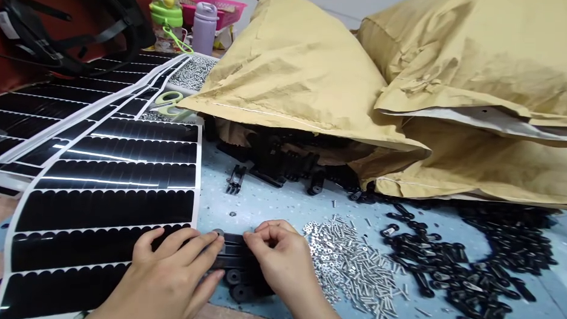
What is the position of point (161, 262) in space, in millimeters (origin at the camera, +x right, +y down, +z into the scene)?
(-122, 138, 174)

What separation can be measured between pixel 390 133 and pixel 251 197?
26.8 centimetres

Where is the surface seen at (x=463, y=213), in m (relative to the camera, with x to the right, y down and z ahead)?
(0.409, 0.166, 0.569)

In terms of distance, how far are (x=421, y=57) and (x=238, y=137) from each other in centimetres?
37.1

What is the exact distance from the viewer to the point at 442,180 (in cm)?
50.5

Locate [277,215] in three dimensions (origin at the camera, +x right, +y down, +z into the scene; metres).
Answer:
(-0.015, 0.128, 0.343)

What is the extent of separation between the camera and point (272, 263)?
0.216 metres

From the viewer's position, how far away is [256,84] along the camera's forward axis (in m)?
0.286

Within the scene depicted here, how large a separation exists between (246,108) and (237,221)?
9.31 inches

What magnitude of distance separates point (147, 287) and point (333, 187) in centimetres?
36.9

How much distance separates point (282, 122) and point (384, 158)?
0.237m

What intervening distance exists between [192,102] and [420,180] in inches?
20.23

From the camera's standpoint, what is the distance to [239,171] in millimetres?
356

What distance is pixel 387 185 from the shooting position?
448mm

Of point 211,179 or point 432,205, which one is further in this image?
point 432,205

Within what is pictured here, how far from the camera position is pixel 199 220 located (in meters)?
0.276

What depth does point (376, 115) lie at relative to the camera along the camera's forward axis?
0.371m

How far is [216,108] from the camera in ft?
0.863

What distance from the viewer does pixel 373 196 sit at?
0.465m
